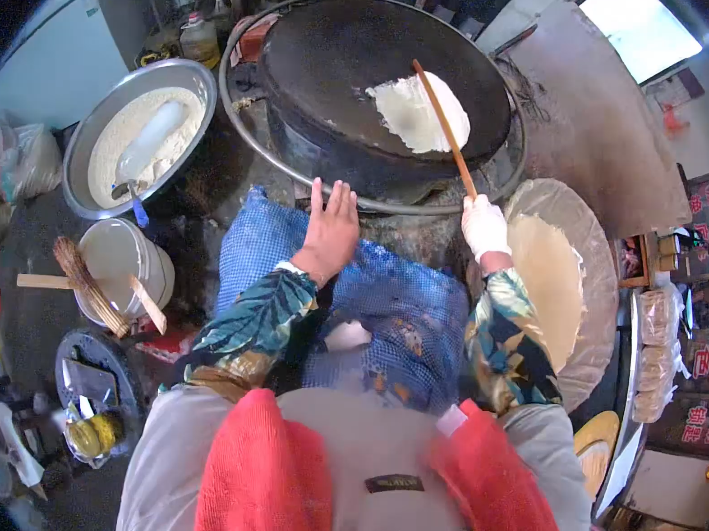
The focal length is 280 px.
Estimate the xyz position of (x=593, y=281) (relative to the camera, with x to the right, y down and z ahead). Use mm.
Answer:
(909, 44, 762)

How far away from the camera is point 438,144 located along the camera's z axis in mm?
485

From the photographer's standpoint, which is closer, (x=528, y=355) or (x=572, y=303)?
(x=528, y=355)

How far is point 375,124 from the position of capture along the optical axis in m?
0.46

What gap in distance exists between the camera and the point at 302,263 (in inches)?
14.17

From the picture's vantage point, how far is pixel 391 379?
0.36 meters

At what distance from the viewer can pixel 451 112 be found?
1.559ft

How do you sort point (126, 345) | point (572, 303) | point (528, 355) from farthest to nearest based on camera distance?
point (572, 303), point (126, 345), point (528, 355)

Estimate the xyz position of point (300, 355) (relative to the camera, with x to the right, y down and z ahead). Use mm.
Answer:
(-75, 124, 364)

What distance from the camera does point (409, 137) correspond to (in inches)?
18.64

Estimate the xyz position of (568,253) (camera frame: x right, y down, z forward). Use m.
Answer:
(0.769, -0.055, 0.786)

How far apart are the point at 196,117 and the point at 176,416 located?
82.1 centimetres

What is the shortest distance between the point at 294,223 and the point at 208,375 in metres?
0.34

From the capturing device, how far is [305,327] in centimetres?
41.9

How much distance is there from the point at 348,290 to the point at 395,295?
0.310 feet

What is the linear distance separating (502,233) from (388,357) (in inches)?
10.76

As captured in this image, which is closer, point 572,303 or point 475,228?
point 475,228

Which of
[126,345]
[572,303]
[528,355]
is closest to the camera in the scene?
[528,355]

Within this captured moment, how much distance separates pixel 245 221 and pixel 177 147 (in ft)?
1.39

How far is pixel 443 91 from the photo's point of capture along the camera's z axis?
0.48 meters

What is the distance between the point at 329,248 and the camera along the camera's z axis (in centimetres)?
38.6

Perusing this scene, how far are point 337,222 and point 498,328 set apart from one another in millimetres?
280

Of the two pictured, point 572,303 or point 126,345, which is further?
point 572,303
